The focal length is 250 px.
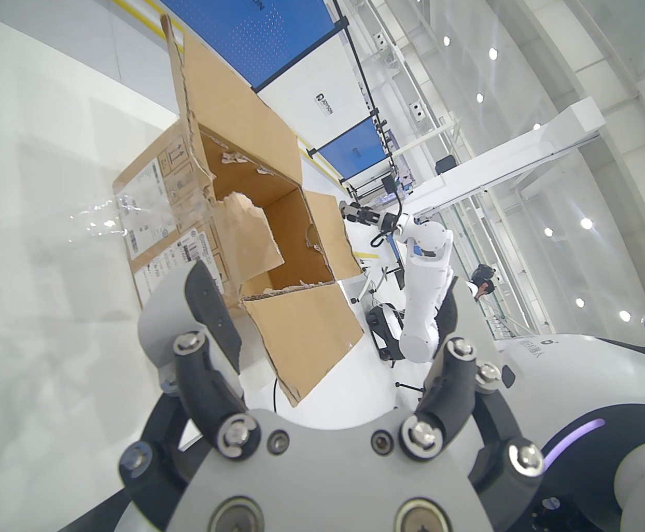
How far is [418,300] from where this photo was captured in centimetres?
64.5

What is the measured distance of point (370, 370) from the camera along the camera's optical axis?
8.617ft

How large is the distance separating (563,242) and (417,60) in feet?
17.94

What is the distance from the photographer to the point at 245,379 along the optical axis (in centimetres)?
42.5

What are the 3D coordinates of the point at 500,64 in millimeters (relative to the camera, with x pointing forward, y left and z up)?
(4596, -3609, 4133)

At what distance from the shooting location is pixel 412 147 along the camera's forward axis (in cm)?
590.6

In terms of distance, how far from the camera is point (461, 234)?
20.731 ft

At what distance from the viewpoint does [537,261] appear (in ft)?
18.18

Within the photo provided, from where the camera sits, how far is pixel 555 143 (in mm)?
3826

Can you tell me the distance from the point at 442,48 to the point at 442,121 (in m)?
1.69

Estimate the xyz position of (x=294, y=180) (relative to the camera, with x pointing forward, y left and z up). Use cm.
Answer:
(54.2, 6.1, 18.7)

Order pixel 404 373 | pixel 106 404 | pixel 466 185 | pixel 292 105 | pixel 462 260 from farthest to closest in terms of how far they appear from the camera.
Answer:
pixel 462 260, pixel 466 185, pixel 404 373, pixel 292 105, pixel 106 404

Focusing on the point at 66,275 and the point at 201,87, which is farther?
the point at 201,87

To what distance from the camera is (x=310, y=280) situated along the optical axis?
0.56m

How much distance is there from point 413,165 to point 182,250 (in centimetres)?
660.0

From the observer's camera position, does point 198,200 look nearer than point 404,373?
Yes

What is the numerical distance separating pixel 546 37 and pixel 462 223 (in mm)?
3913

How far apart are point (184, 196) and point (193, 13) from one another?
92.53 inches

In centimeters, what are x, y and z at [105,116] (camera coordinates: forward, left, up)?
(38.2, 34.6, 23.7)

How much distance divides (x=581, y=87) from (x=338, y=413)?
600.3 centimetres

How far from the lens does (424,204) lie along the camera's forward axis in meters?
5.37

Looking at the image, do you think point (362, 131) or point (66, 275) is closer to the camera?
point (66, 275)

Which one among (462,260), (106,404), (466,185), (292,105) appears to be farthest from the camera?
(462,260)
